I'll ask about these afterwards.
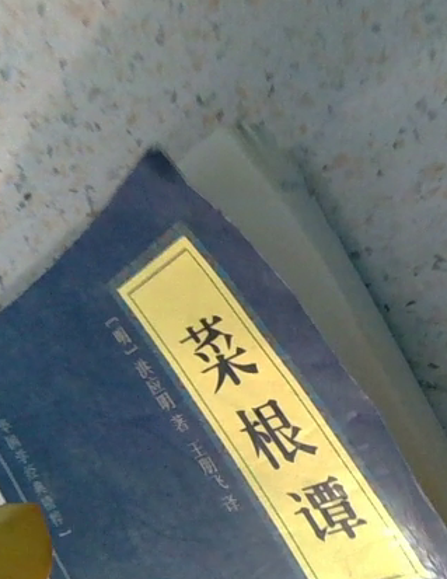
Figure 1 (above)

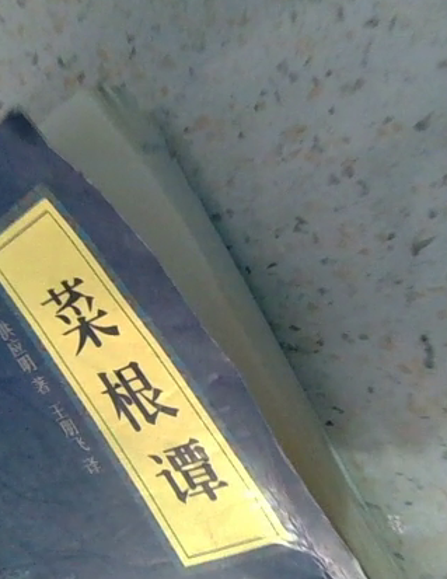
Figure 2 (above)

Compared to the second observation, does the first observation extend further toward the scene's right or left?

Left.

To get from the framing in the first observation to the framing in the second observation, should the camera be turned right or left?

Right.

